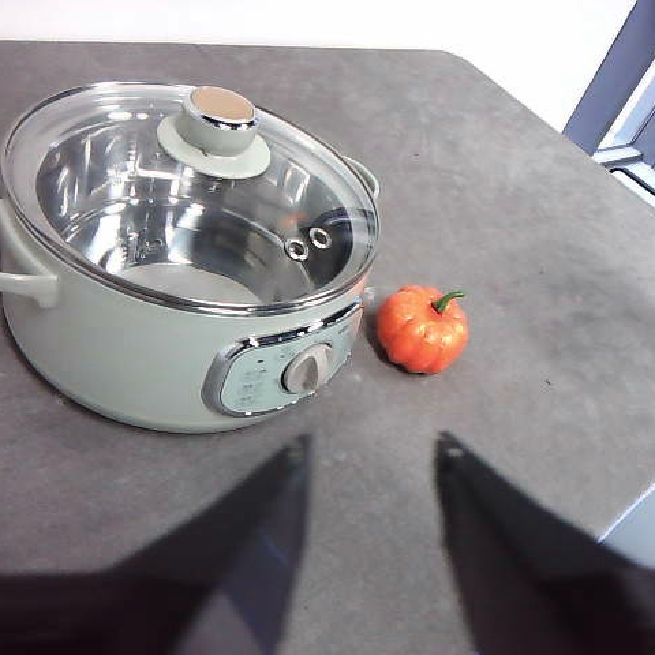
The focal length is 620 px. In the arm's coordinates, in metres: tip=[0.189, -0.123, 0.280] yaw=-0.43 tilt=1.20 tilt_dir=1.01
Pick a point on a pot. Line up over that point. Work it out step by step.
Pot: pixel (134, 343)
Spot straight below the gripper: below the picture
Gap right in the picture ≈ -0.087 m
Gap up in the picture ≈ 0.176 m
Picture right, in the arm's axes = (cos(yaw), sin(yaw)) = (cos(-0.43), sin(-0.43)) = (0.909, -0.417)
Picture up, in the arm's axes = (-sin(yaw), cos(yaw)) = (0.417, 0.909)
Move = gap right * picture right + gap up * picture up = -0.087 * (0.909, -0.417) + 0.176 * (0.417, 0.909) = (-0.006, 0.196) m
Goal = tip + move = (0.189, -0.123) + (-0.006, 0.196) = (0.183, 0.073) m
Length of the move = sqrt((-0.006)^2 + 0.196^2) = 0.196 m
Lined up to begin with (within 0.02 m)? 0.196 >= 0.02, so no
